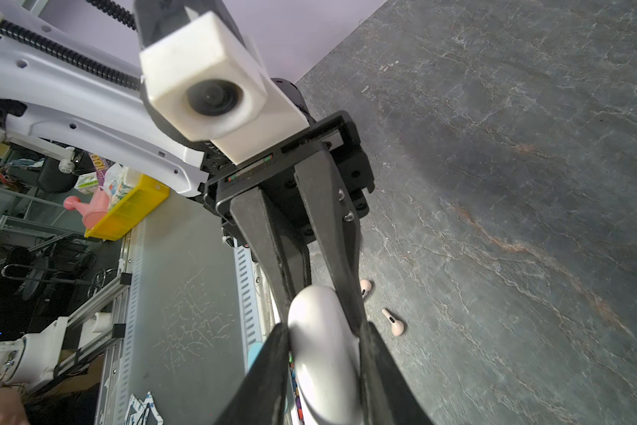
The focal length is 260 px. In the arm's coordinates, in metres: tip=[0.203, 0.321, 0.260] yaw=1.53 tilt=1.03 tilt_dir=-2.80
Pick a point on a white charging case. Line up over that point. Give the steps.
White charging case: at (324, 367)
Going straight down, the gripper lands at: (321, 339)
Gap right in the image ≈ 0.007 m
Gap up in the image ≈ -0.007 m
Image right, in the arm's axes = (cos(yaw), sin(yaw)) = (cos(1.53), sin(1.53)) = (0.041, 0.999)
Image up, in the arm's axes = (-sin(yaw), cos(yaw)) = (-0.999, 0.041)
Move = gap right × image right + gap up × image up = 0.007 × (0.041, 0.999) + (-0.007) × (-0.999, 0.041) = (0.007, 0.007) m
Target = tip + move = (0.203, 0.321) + (0.007, 0.007) = (0.210, 0.328) m
Distance to move = √(0.007² + 0.007²) = 0.010 m
Lined up before moving (within 0.02 m)? 0.010 < 0.02, so yes
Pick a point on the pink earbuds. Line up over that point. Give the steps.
Pink earbuds: at (394, 321)
Going straight down, the gripper lands at: (321, 339)
Gap right in the image ≈ -0.042 m, ignoring height (the point only appears right of the landing spot because of the viewpoint)
Gap up in the image ≈ 0.011 m
Image right, in the arm's axes = (cos(yaw), sin(yaw)) = (cos(1.53), sin(1.53)) = (0.041, 0.999)
Image up, in the arm's axes = (-sin(yaw), cos(yaw)) = (-0.999, 0.041)
Move = gap right × image right + gap up × image up = -0.042 × (0.041, 0.999) + 0.011 × (-0.999, 0.041) = (-0.013, -0.042) m
Target = tip + move = (0.203, 0.321) + (-0.013, -0.042) = (0.190, 0.279) m
Distance to move = √((-0.013)² + (-0.042)²) = 0.044 m
Lined up before moving (within 0.02 m)? 0.044 ≥ 0.02, so no
